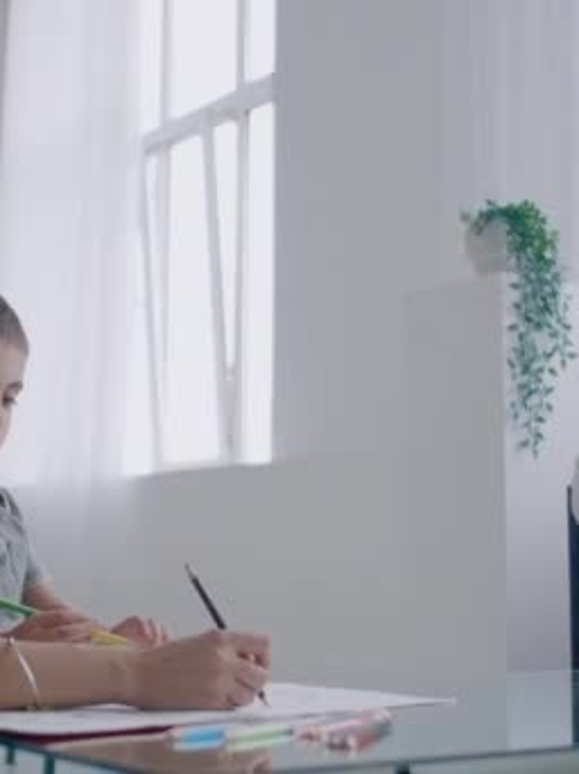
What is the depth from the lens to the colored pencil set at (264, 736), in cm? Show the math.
Edges: (172, 746), (391, 729)
Actual size across the view ≈ 12.6 cm
Size in pixels = sqrt((391 - 172)^2 + (746 - 729)^2) = 220 px
Focal length ≈ 1380 px
Distance from the camera = focal length * actual size / size in pixels = 1380 * 12.6 / 220 = 79.0 cm
